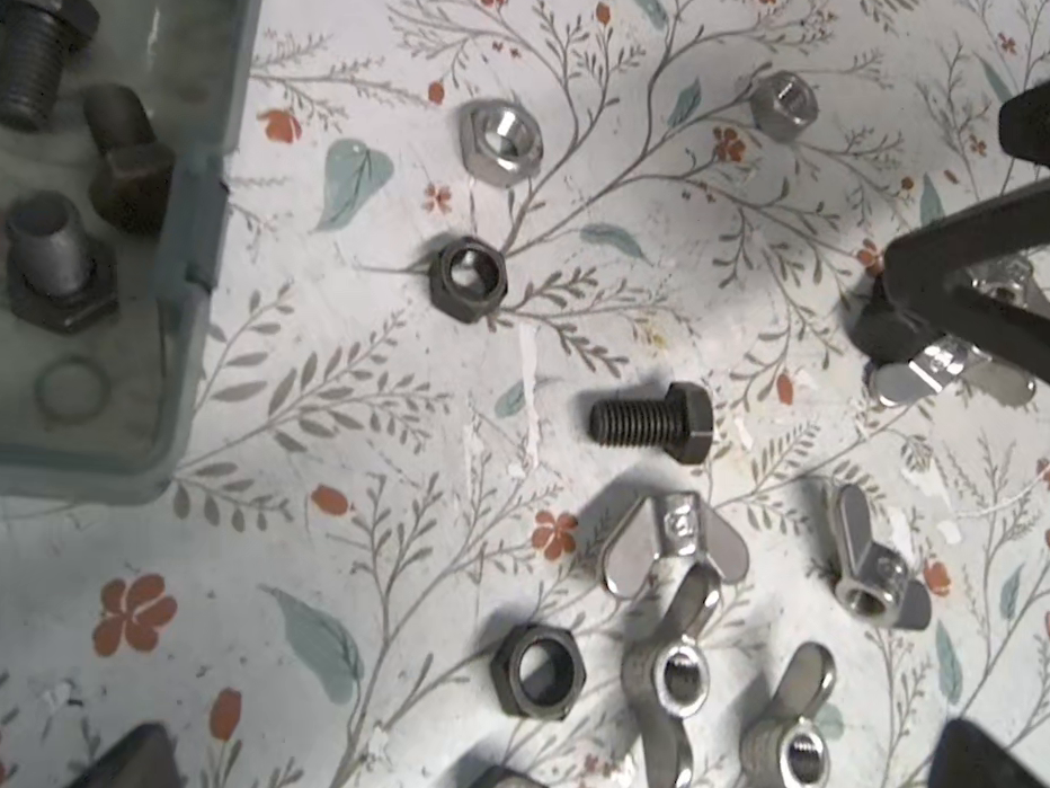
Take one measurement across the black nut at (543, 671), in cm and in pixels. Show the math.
Physical size ≈ 2.4 cm
Endpoints: (492, 671), (585, 671)
Size in the image = 585 - 492 = 93 px
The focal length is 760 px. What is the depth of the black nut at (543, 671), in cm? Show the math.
Depth = focal length × physical size / size in the image = 760 × 2.4 / 93 = 19.6 cm
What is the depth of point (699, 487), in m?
0.24
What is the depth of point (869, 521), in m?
0.24
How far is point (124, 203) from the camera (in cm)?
18.3
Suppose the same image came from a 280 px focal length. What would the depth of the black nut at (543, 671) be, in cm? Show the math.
Depth = focal length × physical size / size in the image = 280 × 2.4 / 93 = 7.2 cm
